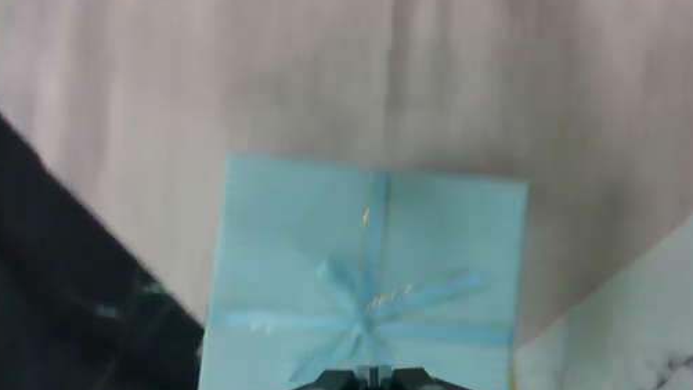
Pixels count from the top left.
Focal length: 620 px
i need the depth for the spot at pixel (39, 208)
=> Roughly 36.7 centimetres.
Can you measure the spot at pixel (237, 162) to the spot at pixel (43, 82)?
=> Just about 14.7 centimetres.
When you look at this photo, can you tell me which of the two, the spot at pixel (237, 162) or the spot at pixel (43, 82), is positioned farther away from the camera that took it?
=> The spot at pixel (43, 82), it's more distant.
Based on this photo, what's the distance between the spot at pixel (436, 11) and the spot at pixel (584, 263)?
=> Roughly 17.9 centimetres in a straight line.
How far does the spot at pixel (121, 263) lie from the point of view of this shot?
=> 36.8 centimetres, roughly.
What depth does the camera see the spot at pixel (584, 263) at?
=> Close to 37.7 centimetres.
